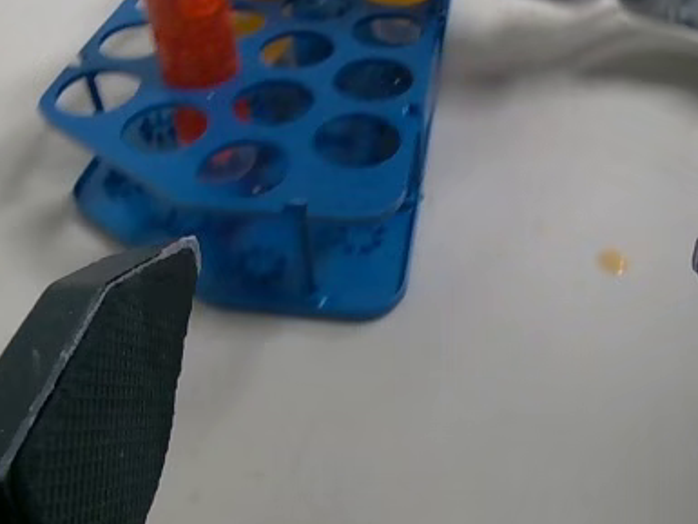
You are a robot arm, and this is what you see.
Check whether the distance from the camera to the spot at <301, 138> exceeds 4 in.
yes

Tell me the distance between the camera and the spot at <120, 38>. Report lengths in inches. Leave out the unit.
12

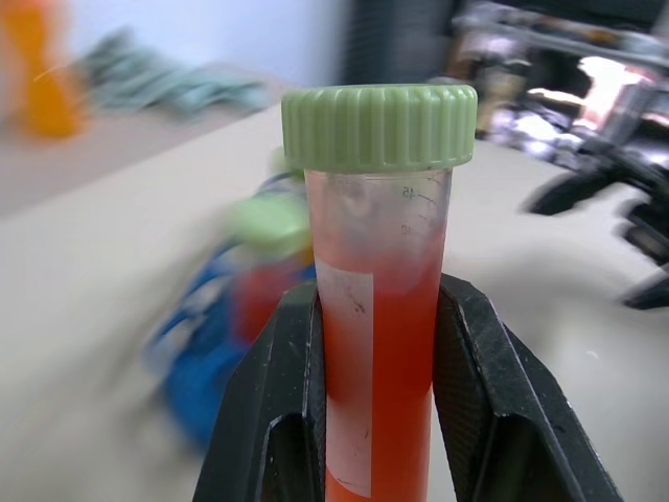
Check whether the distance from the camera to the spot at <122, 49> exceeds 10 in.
yes

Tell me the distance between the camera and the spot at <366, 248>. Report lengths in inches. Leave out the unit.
3

